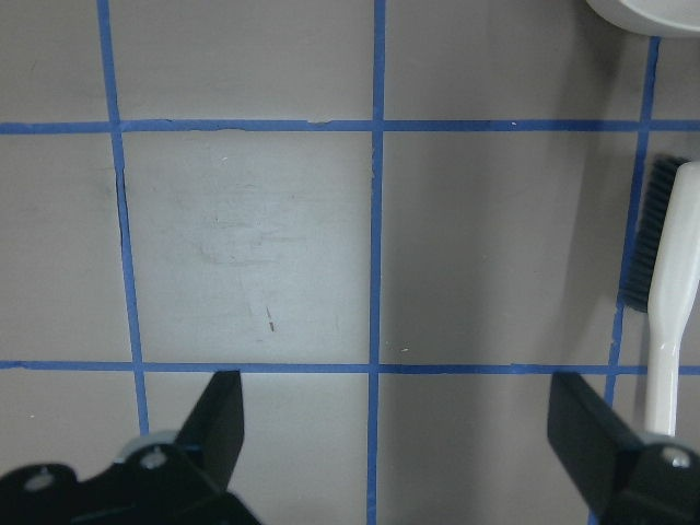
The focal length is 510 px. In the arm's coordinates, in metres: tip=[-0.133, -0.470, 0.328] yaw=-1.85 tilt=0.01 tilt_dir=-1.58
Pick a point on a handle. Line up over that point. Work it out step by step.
Handle: pixel (676, 268)
Going straight down, the gripper lands at: (376, 230)
Offset right in the image ≈ 0.253 m
Offset up in the image ≈ -0.028 m
Image right, in the arm's axes = (cos(yaw), sin(yaw)) = (cos(-1.85), sin(-1.85)) = (-0.276, -0.961)
Image up, in the arm's axes = (-sin(yaw), cos(yaw)) = (0.961, -0.276)
Move = offset right · image right + offset up · image up = 0.253 · (-0.276, -0.961) + (-0.028) · (0.961, -0.276) = (-0.097, -0.235) m
New position = tip + move = (-0.133, -0.470) + (-0.097, -0.235) = (-0.230, -0.705) m
Distance to move = √((-0.097)² + (-0.235)²) = 0.254 m
Already lined up (within 0.02 m)? 0.254 ≥ 0.02, so no
